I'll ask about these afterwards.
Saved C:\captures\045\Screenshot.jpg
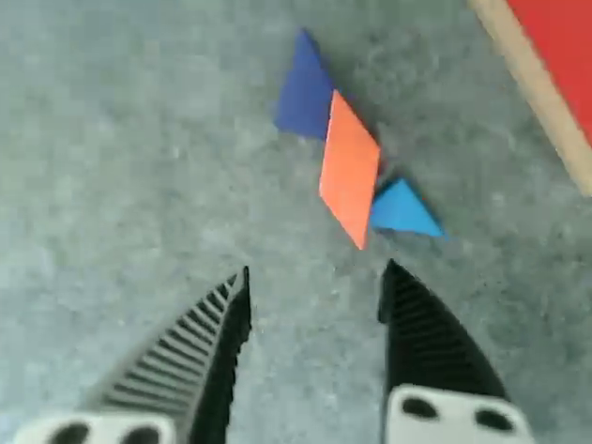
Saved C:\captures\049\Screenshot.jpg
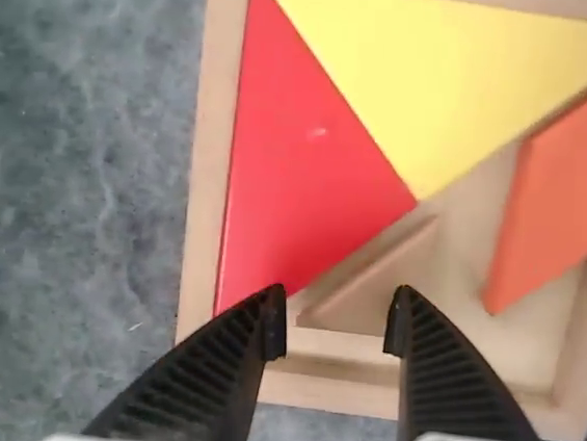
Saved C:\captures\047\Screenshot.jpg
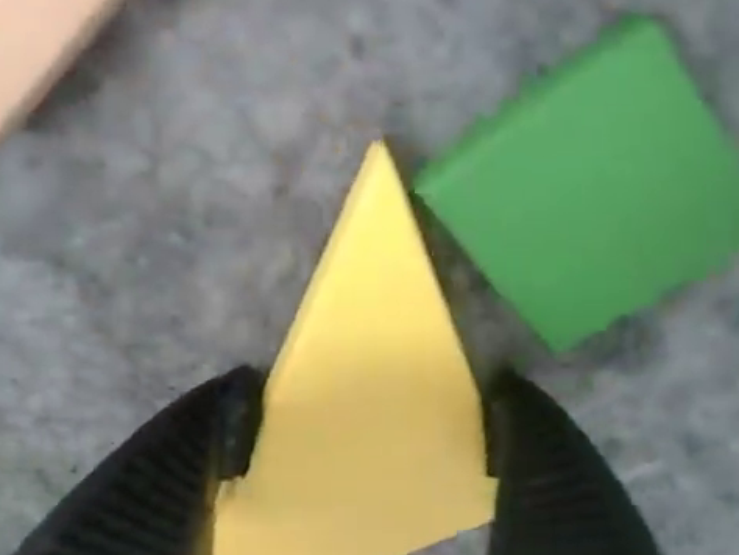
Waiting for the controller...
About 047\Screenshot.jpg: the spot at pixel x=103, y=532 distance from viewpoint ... 8.5 centimeters.
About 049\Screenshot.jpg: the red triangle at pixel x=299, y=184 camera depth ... 12.1 centimeters.
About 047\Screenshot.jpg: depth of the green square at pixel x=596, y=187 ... 9.5 centimeters.
